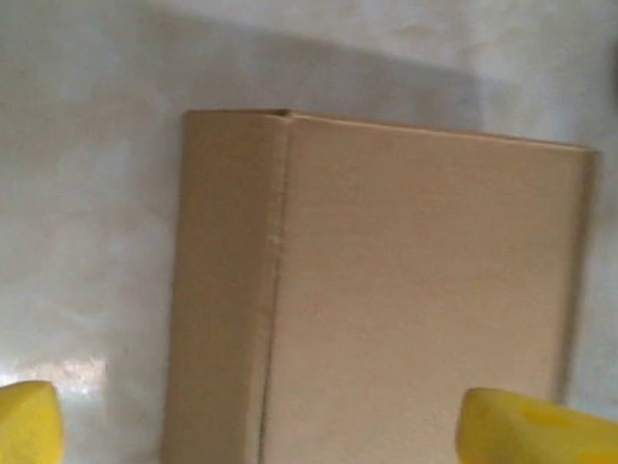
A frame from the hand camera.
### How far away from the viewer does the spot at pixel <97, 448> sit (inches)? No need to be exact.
7 inches

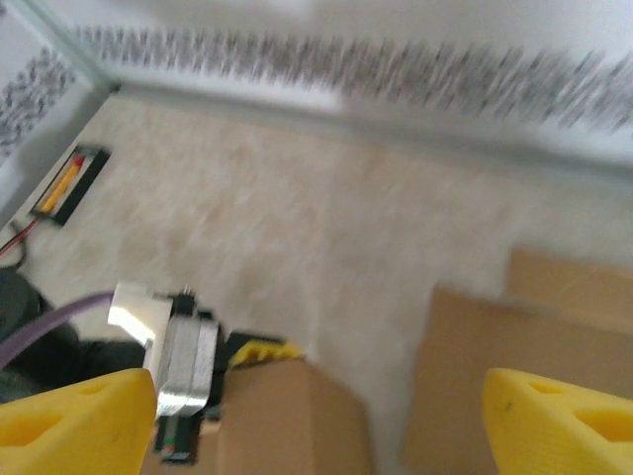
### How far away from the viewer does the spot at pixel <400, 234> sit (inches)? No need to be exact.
16 inches

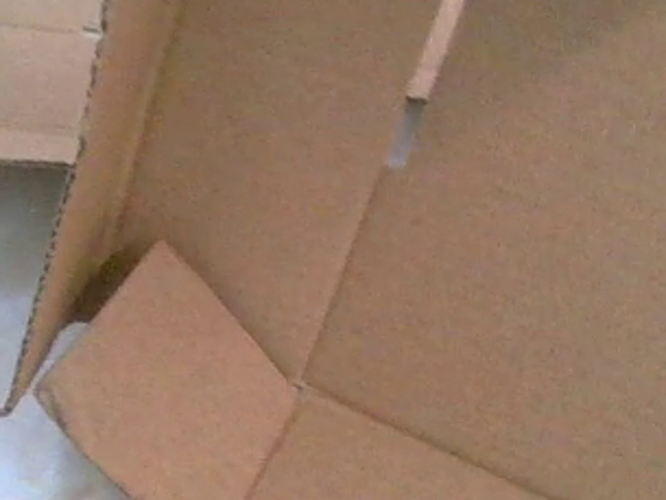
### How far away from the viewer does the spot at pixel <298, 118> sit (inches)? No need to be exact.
7 inches

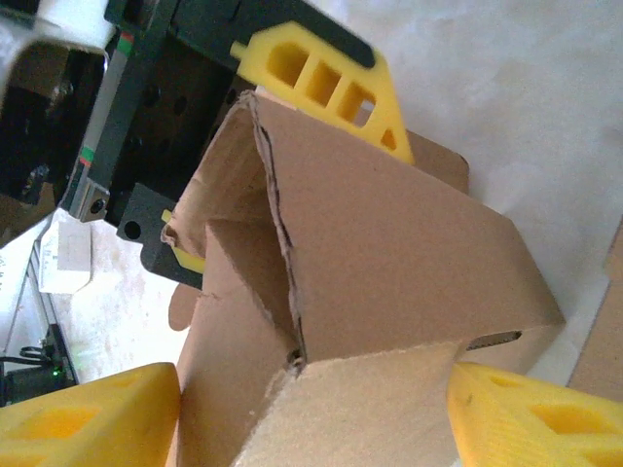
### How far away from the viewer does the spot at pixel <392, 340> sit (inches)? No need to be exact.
3 inches

